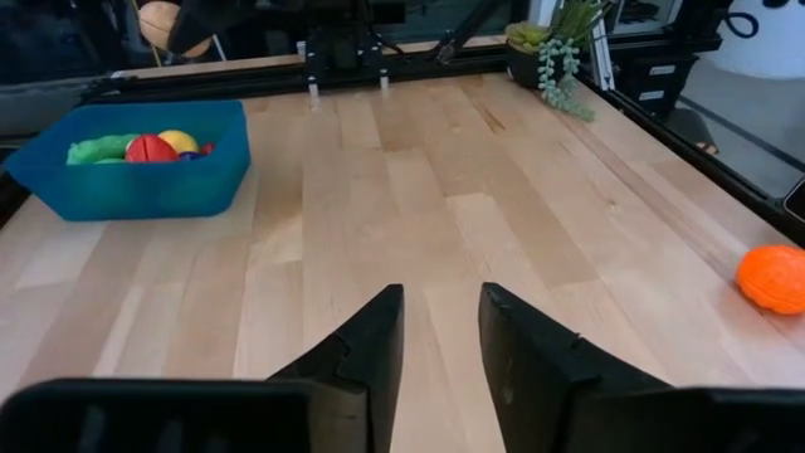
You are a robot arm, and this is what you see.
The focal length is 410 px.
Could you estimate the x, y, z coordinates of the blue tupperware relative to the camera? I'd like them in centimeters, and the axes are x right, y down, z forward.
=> (-21.3, -3.7, 36.8)
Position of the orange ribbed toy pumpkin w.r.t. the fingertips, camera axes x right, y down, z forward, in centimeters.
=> (25.0, 0.5, 17.6)
